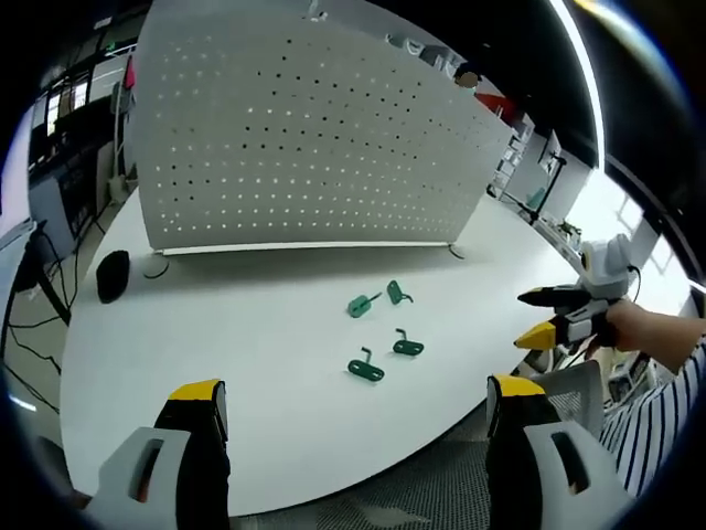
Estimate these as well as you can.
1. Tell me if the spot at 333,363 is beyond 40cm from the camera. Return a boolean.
false
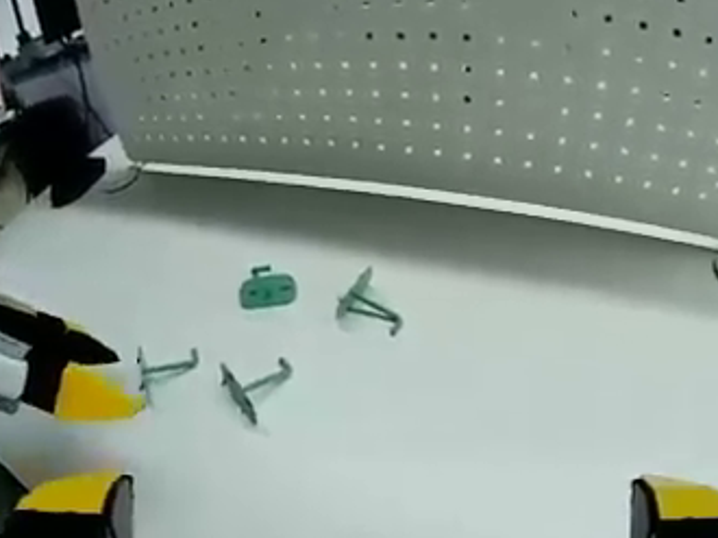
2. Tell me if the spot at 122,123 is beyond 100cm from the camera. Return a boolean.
false
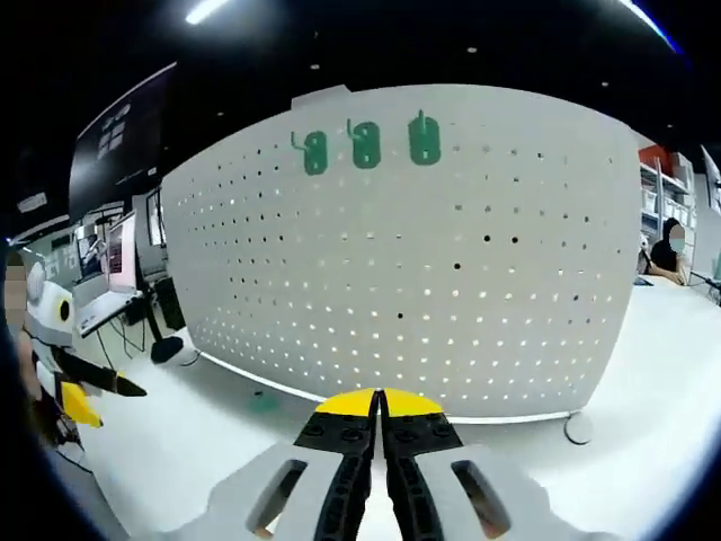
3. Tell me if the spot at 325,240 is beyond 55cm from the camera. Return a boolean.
false
